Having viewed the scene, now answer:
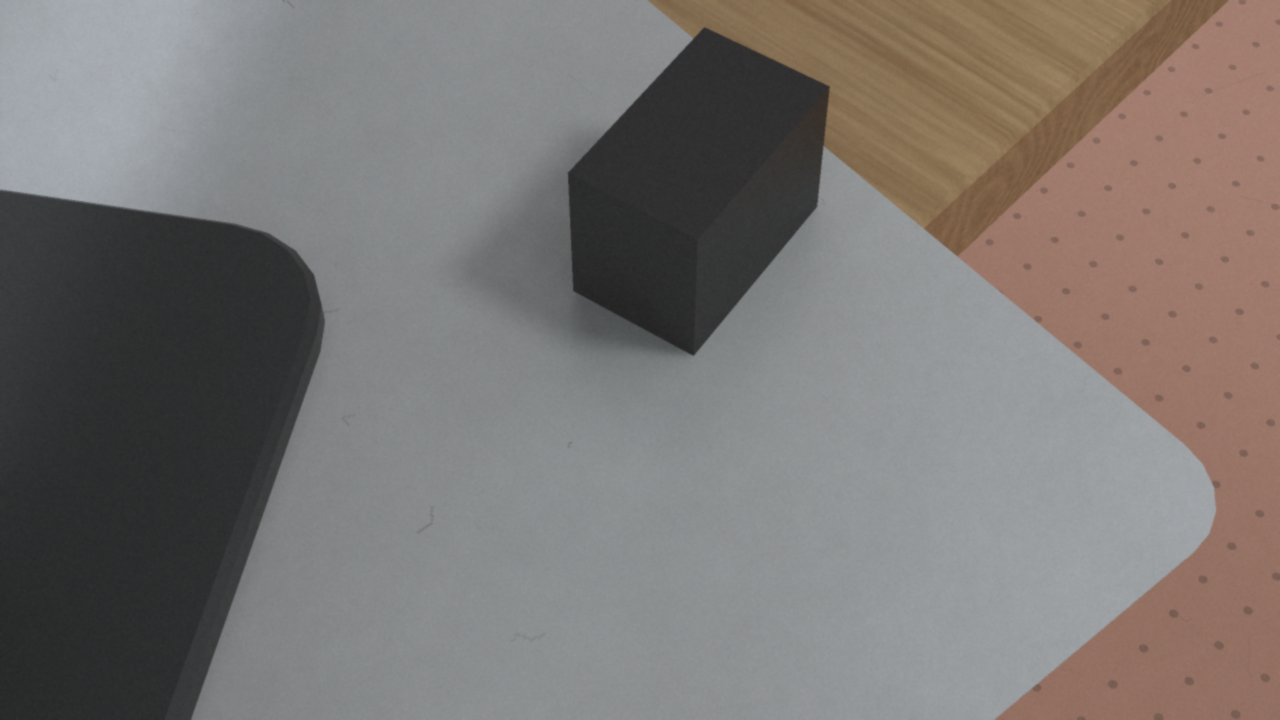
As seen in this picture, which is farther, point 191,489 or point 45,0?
point 45,0

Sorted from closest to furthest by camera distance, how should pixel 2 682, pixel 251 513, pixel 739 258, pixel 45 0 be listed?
1. pixel 2 682
2. pixel 251 513
3. pixel 739 258
4. pixel 45 0

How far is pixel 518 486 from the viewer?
0.402m

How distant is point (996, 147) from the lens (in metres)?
0.456

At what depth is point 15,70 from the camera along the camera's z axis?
1.543 feet

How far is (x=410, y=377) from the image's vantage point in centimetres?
41.8

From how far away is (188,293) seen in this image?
1.372 feet

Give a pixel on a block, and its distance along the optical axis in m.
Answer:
[696,189], 0.398 m

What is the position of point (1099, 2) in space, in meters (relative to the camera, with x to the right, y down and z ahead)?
(0.110, -0.086, 0.484)

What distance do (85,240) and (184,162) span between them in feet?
0.118

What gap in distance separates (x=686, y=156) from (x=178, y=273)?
11.0 cm

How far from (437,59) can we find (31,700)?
182 mm

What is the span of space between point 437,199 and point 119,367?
0.266 feet

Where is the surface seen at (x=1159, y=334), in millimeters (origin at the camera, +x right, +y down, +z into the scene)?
(332, -16, 1287)

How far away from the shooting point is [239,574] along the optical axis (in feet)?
1.265

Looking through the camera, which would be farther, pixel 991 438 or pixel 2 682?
pixel 991 438

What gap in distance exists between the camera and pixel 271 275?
1.381ft

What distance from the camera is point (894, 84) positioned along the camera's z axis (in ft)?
1.535
